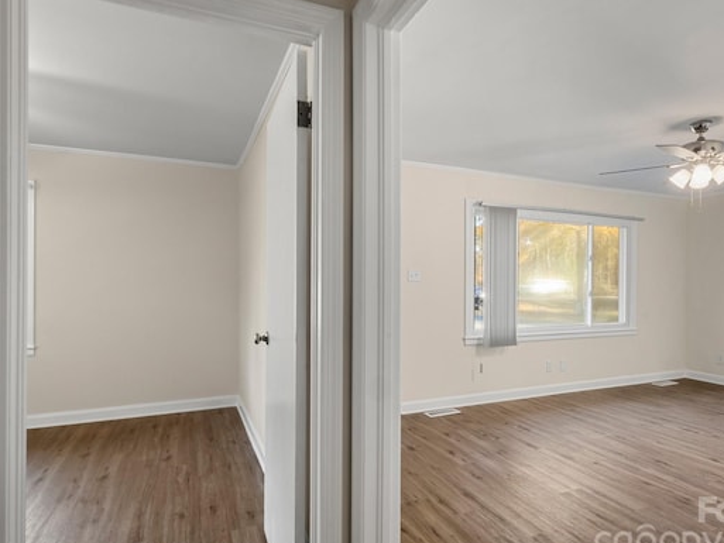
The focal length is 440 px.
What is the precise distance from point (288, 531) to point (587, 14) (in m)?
2.37

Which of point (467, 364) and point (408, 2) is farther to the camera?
point (467, 364)

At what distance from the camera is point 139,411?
414 cm

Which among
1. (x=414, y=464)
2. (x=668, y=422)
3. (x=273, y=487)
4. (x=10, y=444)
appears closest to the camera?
(x=10, y=444)

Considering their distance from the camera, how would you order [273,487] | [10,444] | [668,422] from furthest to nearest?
[668,422], [273,487], [10,444]

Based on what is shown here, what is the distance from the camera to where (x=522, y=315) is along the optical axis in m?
4.84

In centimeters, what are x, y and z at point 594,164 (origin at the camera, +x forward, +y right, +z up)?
(409, 222, 102)

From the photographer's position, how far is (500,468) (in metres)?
2.91

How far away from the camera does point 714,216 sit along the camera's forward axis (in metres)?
5.27

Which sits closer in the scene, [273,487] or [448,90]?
[273,487]

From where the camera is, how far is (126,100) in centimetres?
290

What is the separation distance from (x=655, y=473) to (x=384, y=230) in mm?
2794

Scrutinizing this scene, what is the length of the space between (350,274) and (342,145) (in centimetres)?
39

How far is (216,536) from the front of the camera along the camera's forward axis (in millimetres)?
2193

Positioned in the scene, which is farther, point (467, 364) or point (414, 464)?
point (467, 364)

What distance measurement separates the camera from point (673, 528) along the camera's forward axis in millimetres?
2162

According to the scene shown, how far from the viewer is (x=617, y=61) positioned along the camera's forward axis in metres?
2.21

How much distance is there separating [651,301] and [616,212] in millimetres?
1261

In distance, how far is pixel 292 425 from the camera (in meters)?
1.56

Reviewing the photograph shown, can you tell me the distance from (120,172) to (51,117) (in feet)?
2.96

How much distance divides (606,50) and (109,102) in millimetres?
2896

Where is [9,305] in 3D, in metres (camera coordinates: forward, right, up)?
(1.11, -0.83, -0.08)

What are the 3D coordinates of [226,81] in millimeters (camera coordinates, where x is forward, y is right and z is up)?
(2552, -745, 1060)
